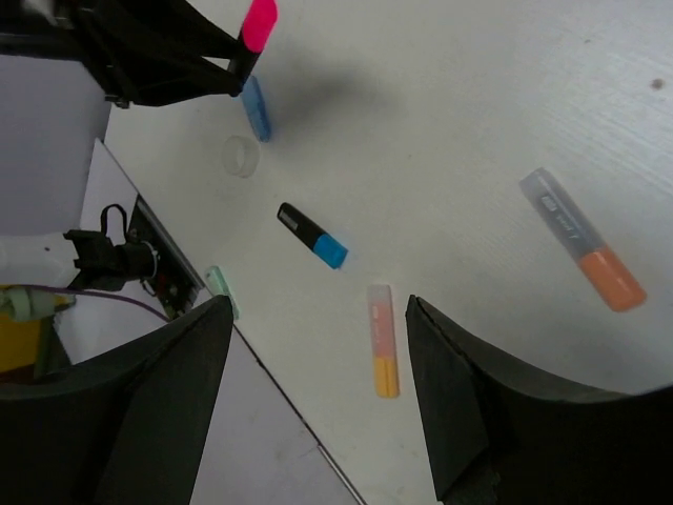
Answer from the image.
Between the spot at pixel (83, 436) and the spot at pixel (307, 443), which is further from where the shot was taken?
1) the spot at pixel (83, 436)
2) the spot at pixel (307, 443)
2
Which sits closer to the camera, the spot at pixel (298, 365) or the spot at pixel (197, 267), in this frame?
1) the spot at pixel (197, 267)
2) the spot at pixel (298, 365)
2
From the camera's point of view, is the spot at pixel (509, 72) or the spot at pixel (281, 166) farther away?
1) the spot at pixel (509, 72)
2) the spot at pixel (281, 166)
2
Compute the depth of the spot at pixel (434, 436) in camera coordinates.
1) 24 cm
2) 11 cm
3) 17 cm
2
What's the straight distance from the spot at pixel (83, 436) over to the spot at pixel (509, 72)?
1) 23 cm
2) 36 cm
2
